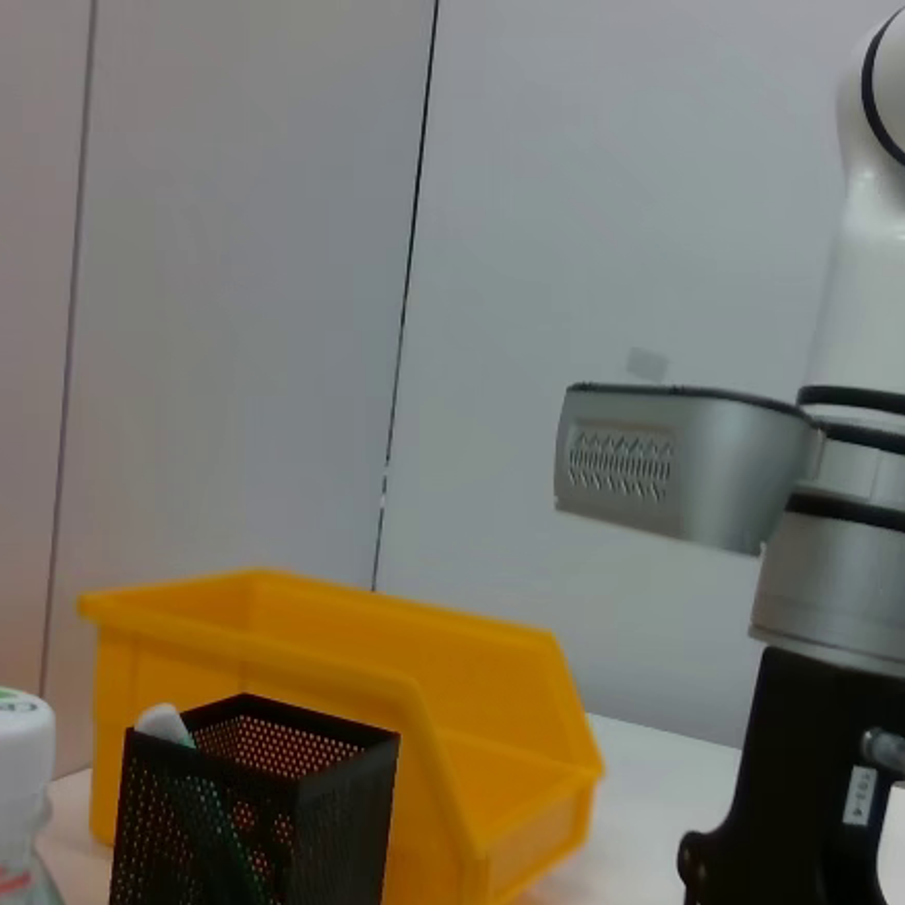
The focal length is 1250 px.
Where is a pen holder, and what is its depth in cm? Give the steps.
Location: (251, 835)
Edge pixels: (115, 837), (385, 862)
Apparent size = sqrt((385 - 115)^2 + (862 - 837)^2) = 271 px
True size: about 9.7 cm
Depth = focal length * true size / apparent size = 1250 * 9.7 / 271 = 44.7 cm
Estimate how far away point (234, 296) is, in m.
0.769
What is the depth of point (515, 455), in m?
0.981
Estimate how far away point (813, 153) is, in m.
0.891
